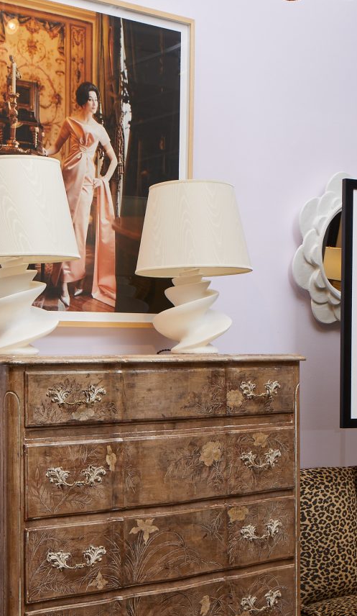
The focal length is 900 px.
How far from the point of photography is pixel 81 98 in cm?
324

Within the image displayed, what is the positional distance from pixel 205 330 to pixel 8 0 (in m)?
1.30

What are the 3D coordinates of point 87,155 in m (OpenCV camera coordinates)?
(-0.33, -0.55, 3.25)

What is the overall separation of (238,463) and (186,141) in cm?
132

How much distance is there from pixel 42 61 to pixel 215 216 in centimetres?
82

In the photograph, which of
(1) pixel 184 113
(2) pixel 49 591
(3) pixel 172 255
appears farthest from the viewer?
(1) pixel 184 113

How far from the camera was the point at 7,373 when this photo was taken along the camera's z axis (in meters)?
2.42

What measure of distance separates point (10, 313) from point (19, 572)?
2.52 ft

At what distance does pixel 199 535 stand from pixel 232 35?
2099 millimetres

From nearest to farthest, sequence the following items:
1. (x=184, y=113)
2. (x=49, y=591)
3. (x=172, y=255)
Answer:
(x=49, y=591)
(x=172, y=255)
(x=184, y=113)

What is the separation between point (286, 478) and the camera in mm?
3057

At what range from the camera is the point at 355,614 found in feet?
10.6

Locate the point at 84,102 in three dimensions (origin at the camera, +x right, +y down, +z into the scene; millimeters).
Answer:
(-338, -734, 3250)

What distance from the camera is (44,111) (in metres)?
3.14

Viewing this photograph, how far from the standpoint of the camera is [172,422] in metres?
2.76

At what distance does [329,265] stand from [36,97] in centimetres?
155

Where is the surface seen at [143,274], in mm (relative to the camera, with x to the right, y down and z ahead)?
(-124, -117, 3158)

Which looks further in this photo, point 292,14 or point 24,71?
point 292,14

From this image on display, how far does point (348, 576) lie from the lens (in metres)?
3.55

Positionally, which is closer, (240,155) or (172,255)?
(172,255)

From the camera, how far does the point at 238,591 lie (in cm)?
289

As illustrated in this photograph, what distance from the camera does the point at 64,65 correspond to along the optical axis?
320 cm

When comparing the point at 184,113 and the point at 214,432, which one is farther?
the point at 184,113
